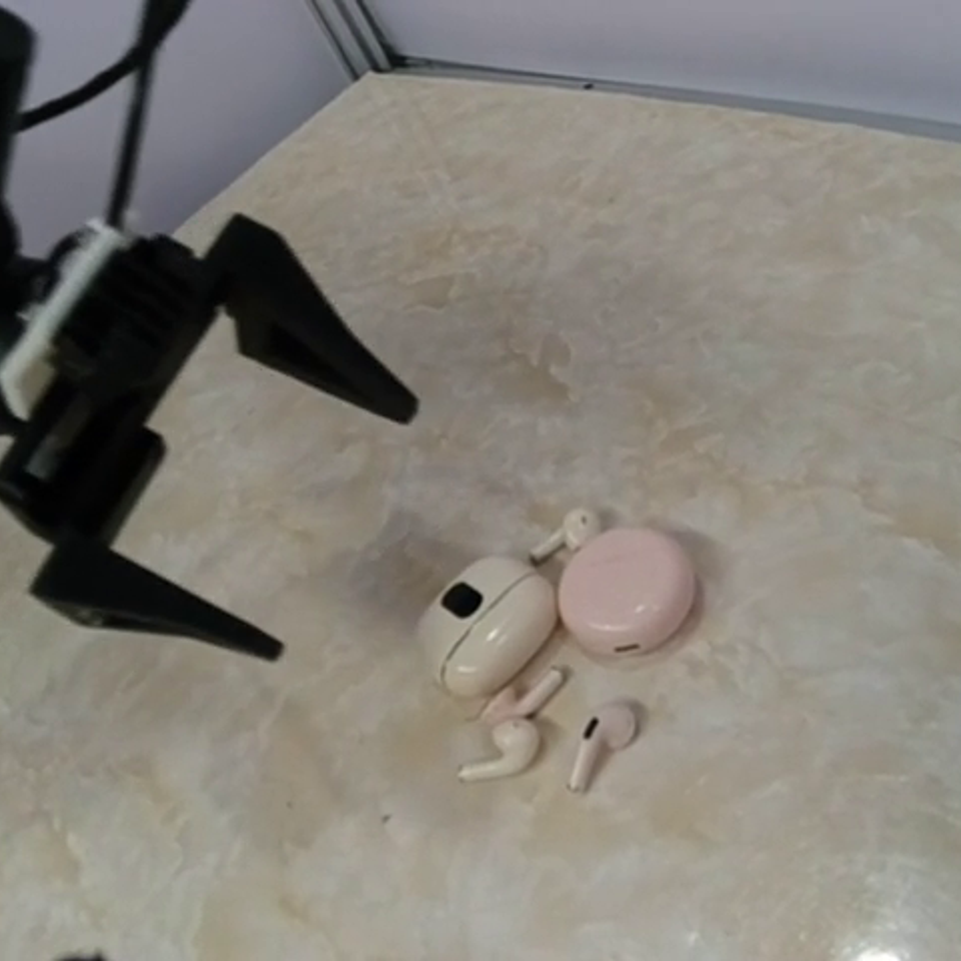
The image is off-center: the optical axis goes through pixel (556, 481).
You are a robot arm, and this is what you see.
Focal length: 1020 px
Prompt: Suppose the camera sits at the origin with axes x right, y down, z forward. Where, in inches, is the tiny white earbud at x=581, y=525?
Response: (0.4, 0.7, 15.2)

